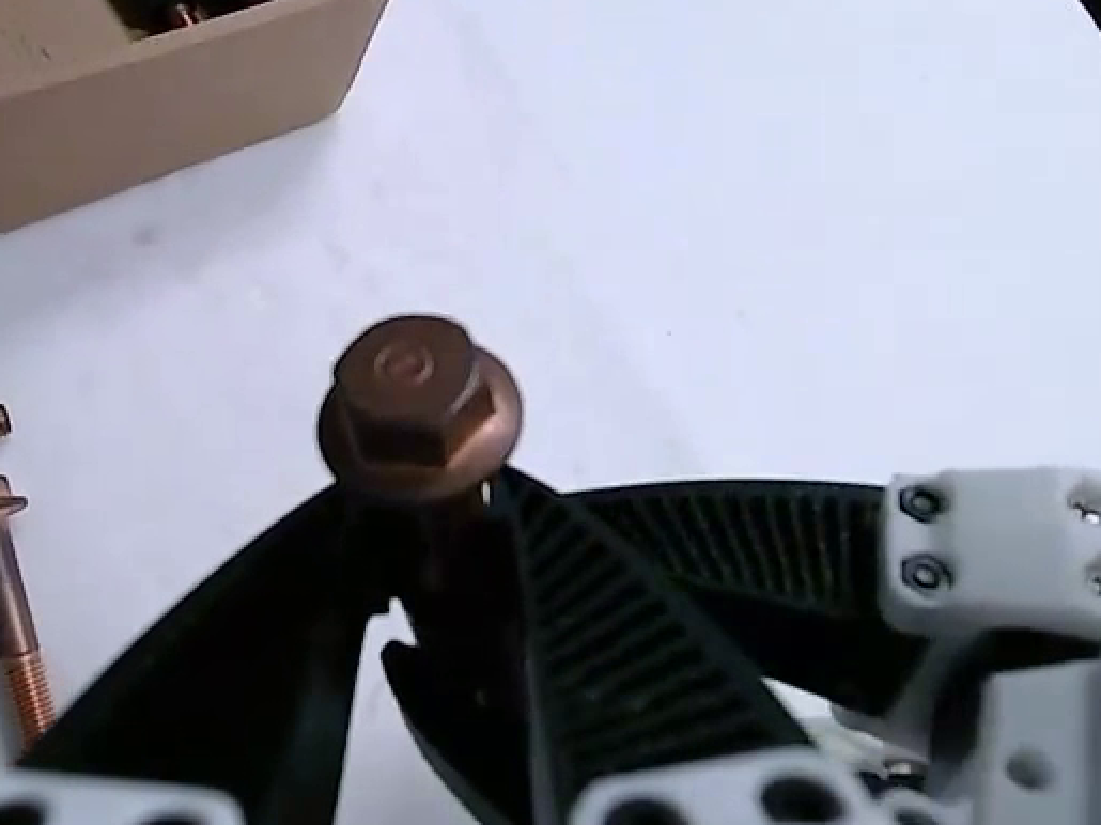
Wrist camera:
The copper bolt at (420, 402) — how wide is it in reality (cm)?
2.3 cm or so.
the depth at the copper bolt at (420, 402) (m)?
0.101 m, roughly.
